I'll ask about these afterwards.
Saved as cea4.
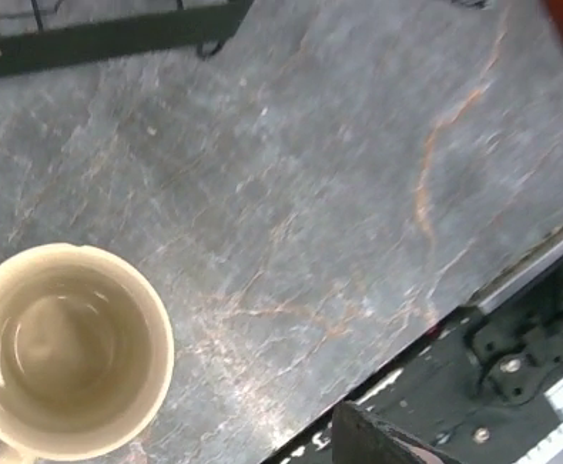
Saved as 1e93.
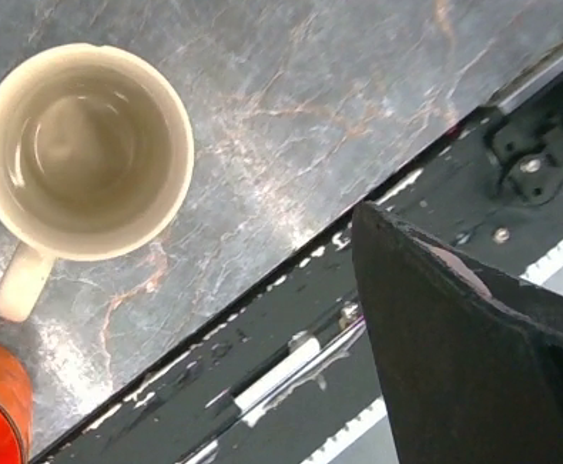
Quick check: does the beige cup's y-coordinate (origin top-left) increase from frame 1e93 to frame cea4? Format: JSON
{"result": "yes"}
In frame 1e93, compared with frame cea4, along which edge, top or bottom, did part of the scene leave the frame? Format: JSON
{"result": "top"}
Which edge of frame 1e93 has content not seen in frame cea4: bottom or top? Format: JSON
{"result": "bottom"}
